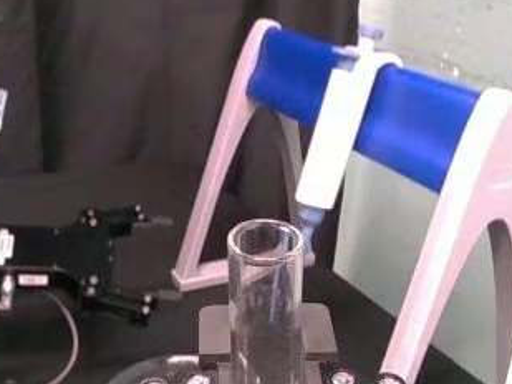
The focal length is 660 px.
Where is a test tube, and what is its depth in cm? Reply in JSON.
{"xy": [267, 307], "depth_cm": 14.1}
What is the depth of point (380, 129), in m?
0.47
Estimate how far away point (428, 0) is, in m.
0.92
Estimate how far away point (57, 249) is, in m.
0.50
